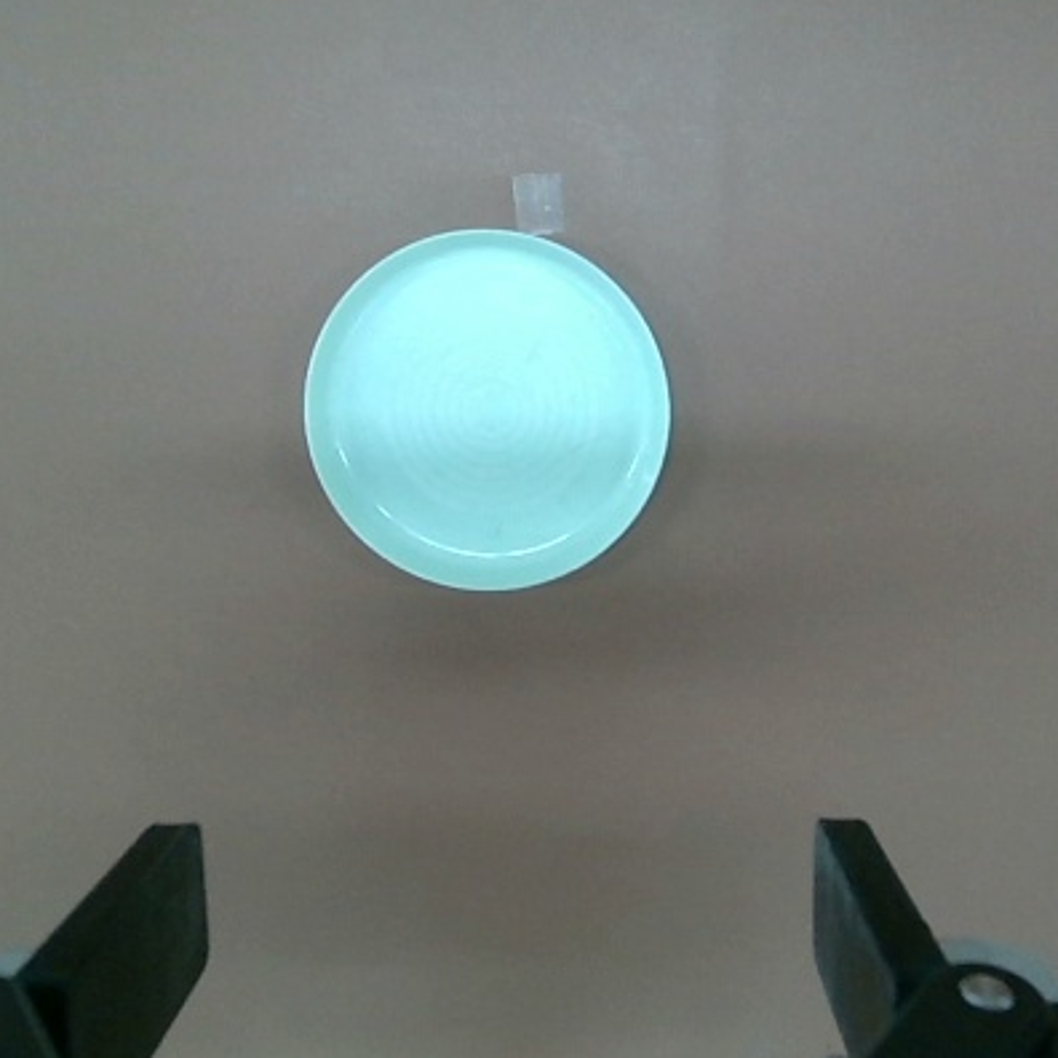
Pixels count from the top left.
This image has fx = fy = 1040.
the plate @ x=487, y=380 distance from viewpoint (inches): 21.1
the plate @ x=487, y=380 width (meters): 0.185
